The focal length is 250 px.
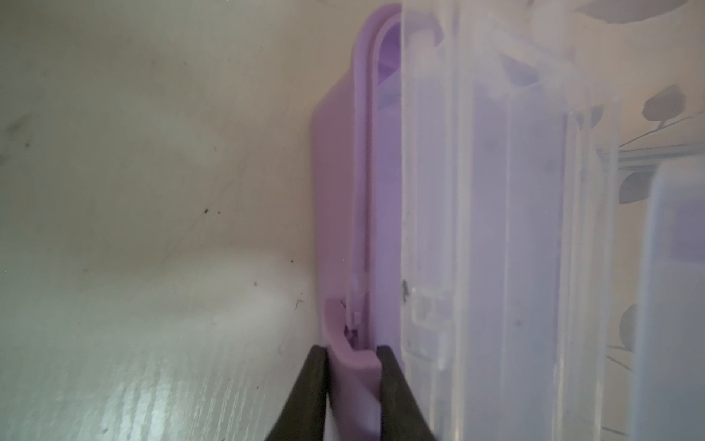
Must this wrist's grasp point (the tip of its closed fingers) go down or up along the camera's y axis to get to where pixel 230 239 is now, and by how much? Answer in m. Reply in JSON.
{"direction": "up", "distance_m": 0.042}

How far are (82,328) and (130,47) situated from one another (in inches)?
4.17

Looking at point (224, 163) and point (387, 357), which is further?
point (224, 163)

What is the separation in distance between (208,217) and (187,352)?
6.0cm

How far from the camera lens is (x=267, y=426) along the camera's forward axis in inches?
5.54

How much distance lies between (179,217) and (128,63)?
60mm

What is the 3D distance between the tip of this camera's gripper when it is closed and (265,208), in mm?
83

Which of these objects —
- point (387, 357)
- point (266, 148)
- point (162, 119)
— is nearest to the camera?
point (387, 357)

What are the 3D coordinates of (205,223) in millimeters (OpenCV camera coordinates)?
(-70, 2, 118)

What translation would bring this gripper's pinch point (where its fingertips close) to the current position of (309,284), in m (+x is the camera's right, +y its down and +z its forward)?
(-0.025, -0.014, 0.057)

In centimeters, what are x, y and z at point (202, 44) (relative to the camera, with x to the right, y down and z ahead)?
(-6.8, -7.6, 11.3)

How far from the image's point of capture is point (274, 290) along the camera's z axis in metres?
0.14

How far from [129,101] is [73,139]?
0.076 feet

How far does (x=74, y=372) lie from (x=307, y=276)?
101 millimetres

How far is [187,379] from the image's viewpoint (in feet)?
0.38

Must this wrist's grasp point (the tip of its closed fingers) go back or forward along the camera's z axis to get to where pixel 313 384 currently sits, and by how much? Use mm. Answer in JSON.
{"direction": "back", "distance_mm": 22}

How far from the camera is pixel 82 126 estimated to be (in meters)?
0.09

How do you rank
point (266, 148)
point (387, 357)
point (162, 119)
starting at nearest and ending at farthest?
point (387, 357) < point (162, 119) < point (266, 148)

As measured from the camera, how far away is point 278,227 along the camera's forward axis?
0.14 meters

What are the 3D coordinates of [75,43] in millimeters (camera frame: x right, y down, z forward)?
(-102, -61, 91)

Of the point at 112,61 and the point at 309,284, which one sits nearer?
the point at 112,61

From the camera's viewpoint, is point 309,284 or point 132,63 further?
point 309,284

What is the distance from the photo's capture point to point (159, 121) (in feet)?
0.35

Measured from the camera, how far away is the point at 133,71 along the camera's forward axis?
100 mm

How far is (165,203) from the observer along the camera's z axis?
108 millimetres

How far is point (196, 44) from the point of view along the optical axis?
4.39 inches
